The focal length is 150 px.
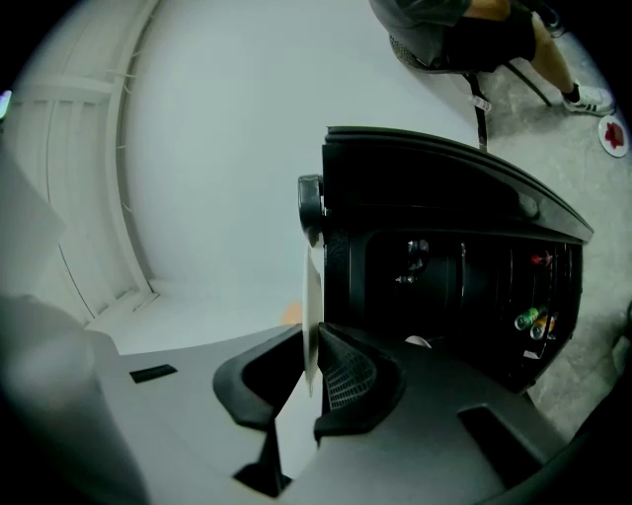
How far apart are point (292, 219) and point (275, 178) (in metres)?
0.211

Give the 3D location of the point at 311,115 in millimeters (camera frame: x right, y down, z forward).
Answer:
(-23, -585, 509)

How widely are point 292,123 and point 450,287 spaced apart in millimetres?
872

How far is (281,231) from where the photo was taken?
73.1cm

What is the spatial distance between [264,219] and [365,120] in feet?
2.162

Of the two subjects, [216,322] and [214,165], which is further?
[216,322]

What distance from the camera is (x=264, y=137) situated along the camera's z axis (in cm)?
55.1

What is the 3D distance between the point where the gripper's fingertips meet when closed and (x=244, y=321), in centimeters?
93.7

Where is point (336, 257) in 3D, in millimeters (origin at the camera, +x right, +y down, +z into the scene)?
(15, 5, 119)

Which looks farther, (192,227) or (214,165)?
(192,227)

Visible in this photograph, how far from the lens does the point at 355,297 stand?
4.79 inches

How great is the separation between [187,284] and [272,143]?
1.144 metres

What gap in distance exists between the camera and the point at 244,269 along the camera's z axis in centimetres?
83.5

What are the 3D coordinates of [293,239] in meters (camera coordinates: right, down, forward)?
(-0.118, -0.063, 0.746)

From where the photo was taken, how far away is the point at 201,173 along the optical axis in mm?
611

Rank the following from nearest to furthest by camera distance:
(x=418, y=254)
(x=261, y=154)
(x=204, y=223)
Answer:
(x=418, y=254)
(x=261, y=154)
(x=204, y=223)

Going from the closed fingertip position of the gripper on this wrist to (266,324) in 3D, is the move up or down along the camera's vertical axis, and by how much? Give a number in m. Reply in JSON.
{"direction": "down", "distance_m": 0.386}

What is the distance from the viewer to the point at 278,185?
642mm

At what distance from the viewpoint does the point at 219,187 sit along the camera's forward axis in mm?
646

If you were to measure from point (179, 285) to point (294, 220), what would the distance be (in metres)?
1.117

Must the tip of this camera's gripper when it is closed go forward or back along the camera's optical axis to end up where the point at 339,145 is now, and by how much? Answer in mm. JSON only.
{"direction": "back", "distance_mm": 39}

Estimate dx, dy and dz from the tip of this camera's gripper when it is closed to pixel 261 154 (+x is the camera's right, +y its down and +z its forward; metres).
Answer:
(-0.246, -0.496, 0.476)

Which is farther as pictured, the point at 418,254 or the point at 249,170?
the point at 249,170

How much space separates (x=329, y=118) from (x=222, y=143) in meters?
0.512

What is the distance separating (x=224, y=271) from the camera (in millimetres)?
850

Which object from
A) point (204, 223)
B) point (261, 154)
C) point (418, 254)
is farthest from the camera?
point (204, 223)

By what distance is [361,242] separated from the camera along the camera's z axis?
11.8 centimetres
